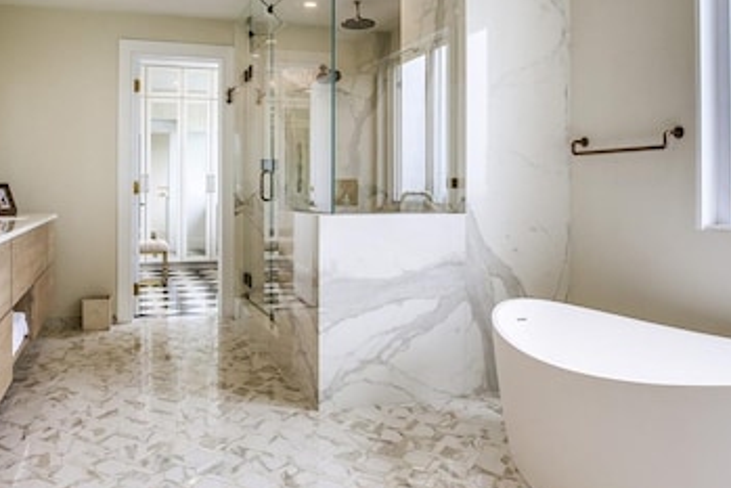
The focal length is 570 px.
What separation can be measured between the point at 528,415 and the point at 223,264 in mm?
3029

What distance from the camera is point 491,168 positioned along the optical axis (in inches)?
119

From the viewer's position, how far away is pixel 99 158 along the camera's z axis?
415cm

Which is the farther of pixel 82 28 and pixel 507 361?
pixel 82 28

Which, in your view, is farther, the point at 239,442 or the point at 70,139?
the point at 70,139

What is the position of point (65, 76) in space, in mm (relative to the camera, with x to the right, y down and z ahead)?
(-2267, -1265, 4003)

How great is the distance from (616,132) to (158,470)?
255cm

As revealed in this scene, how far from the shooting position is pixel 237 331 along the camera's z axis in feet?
13.8

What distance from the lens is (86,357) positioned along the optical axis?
348cm

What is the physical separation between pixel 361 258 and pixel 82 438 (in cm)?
146

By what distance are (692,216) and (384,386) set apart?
1.58 m

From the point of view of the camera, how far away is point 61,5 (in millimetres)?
3876

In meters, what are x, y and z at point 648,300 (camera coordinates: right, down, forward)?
(1.28, 0.24, 2.77)

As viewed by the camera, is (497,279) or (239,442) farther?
(497,279)

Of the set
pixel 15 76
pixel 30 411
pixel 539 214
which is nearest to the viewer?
pixel 30 411

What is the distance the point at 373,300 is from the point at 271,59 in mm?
1821

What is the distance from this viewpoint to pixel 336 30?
295 centimetres

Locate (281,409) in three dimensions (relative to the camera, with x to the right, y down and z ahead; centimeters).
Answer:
(-42, 79, 281)

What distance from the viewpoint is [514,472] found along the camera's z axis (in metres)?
2.29

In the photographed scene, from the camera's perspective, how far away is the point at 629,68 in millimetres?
2763

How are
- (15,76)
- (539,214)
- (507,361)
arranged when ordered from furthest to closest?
(15,76)
(539,214)
(507,361)

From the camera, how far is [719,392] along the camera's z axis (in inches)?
58.2

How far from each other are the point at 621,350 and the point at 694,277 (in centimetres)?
50
